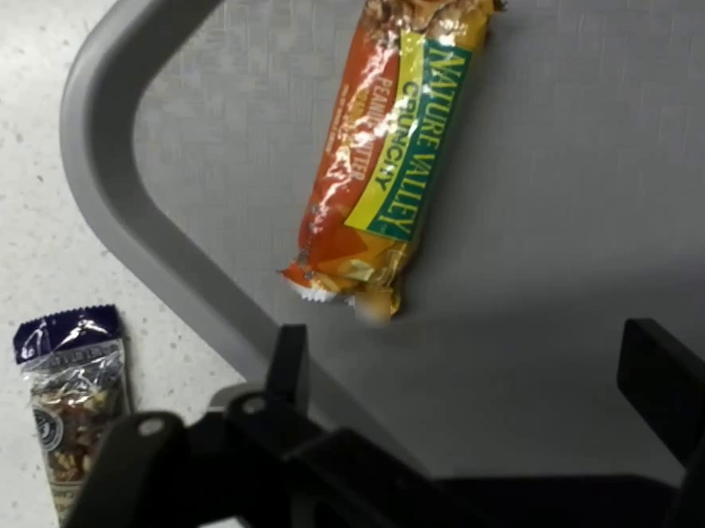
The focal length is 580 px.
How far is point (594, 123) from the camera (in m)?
0.22
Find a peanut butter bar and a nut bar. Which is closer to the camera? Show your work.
Peanut butter bar: pixel (389, 150), depth ~ 19.6 cm
Nut bar: pixel (75, 413), depth ~ 23.0 cm
Comparison: 19.6 < 23.0
Closer to the camera: peanut butter bar
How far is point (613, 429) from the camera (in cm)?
24.1
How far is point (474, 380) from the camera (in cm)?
23.8
